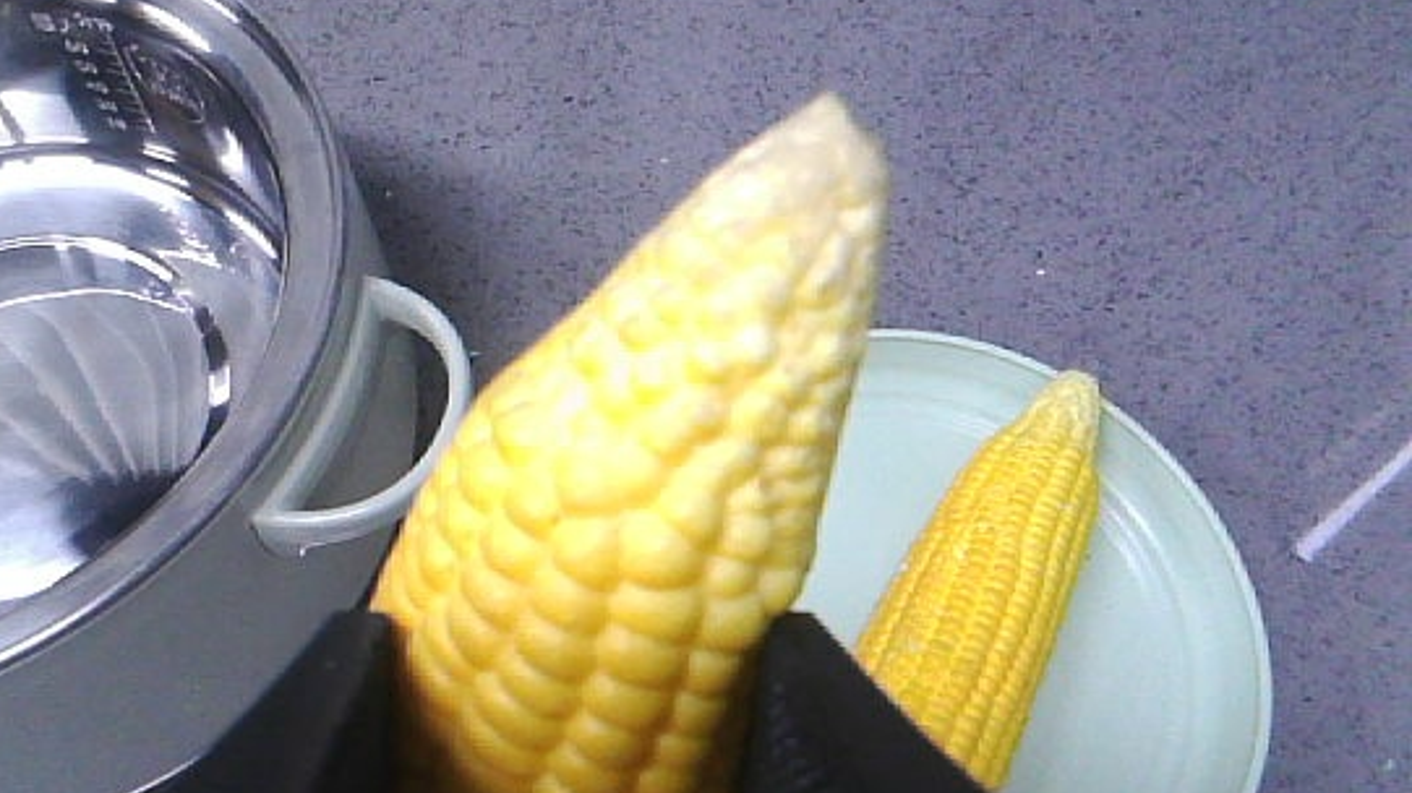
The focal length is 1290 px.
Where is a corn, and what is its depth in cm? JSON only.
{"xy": [604, 549], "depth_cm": 10.2}
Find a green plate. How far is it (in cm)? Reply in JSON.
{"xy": [1136, 770], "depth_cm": 36.9}
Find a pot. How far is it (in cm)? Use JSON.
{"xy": [82, 361], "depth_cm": 43.8}
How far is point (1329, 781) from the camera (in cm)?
37.5
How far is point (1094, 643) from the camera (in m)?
0.39
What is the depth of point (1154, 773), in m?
0.37
